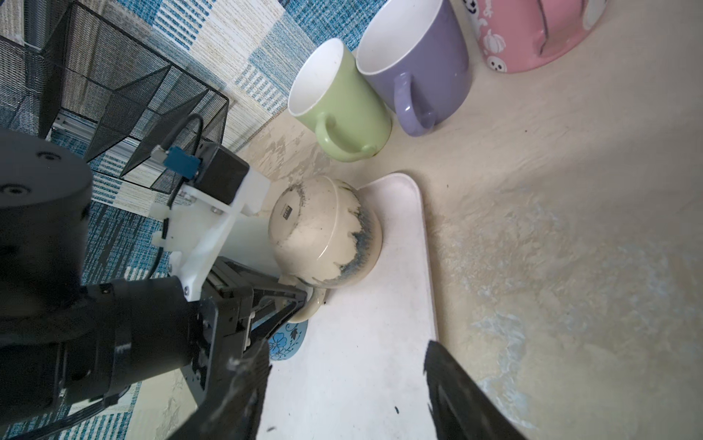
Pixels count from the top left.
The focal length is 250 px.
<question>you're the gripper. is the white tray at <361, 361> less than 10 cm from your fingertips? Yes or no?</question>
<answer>No</answer>
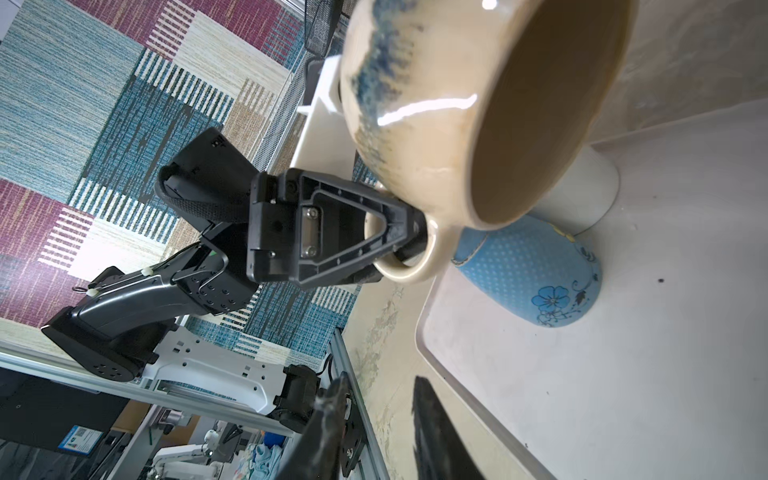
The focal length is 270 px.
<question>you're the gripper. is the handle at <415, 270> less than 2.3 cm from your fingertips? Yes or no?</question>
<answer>No</answer>
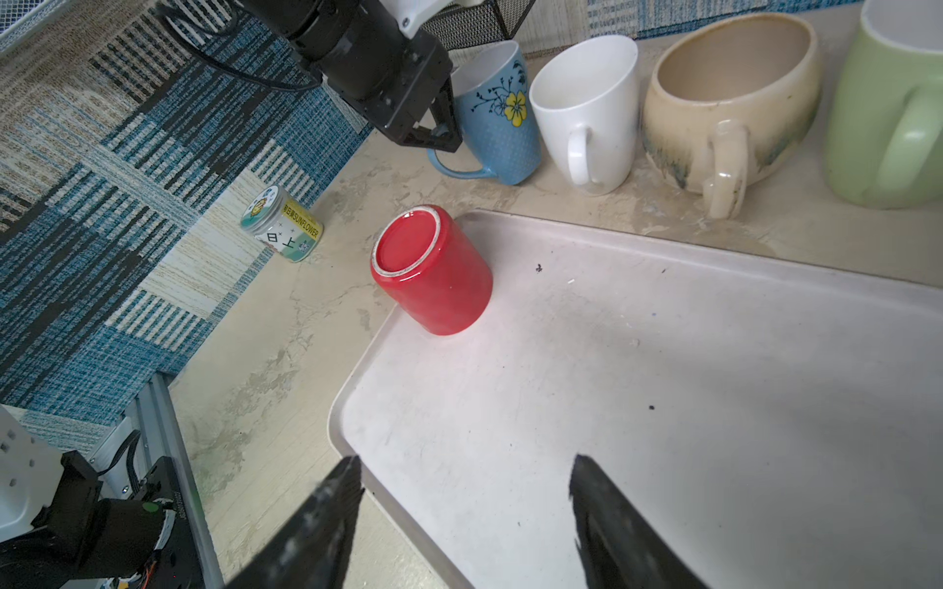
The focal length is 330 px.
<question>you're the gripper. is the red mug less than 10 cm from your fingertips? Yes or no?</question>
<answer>No</answer>
